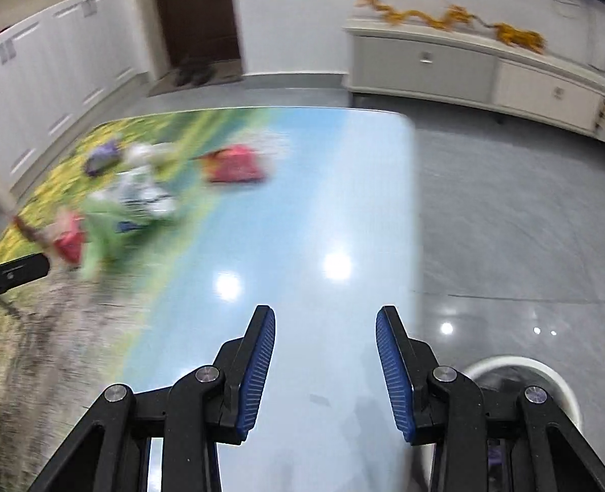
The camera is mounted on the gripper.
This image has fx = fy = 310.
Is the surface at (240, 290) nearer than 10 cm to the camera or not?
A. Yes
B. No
B
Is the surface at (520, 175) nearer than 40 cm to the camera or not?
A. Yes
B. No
B
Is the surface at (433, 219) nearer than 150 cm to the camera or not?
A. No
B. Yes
B
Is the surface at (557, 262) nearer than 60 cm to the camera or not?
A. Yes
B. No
B
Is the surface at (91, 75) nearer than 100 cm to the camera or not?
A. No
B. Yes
A
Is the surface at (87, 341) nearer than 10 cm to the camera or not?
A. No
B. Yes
A
